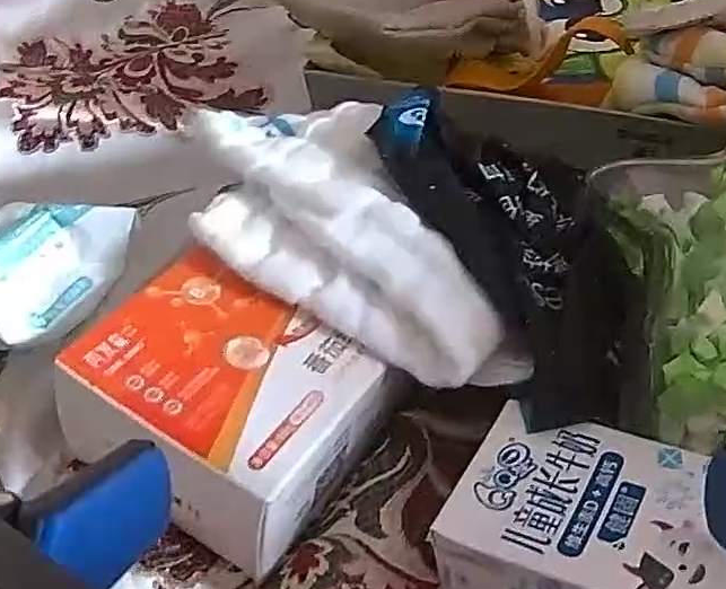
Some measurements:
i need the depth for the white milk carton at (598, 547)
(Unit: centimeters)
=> 20
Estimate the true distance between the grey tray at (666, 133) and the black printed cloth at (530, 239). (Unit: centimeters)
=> 11
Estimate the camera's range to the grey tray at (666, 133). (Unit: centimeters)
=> 32
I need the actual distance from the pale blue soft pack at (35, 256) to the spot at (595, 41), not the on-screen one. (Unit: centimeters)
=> 27
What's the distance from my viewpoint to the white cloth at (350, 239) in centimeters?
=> 25
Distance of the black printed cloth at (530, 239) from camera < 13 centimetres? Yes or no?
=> No.
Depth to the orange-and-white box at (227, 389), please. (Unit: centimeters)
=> 23
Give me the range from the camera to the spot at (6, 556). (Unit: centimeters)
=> 8
